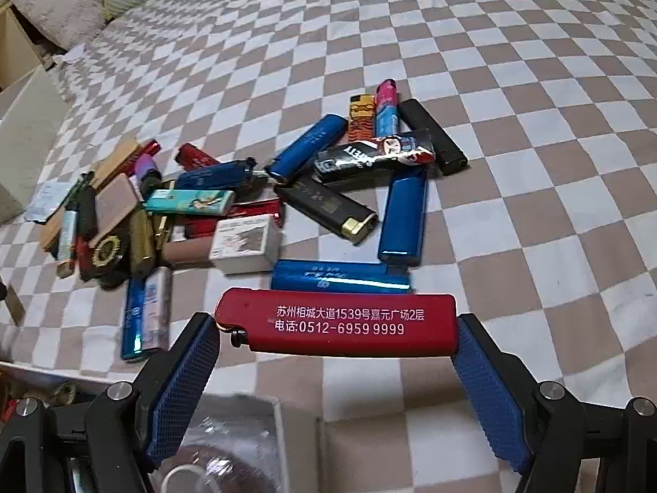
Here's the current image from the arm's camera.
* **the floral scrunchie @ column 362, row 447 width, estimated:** No floral scrunchie visible
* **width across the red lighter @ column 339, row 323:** 2.1 centimetres
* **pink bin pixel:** Not in this picture
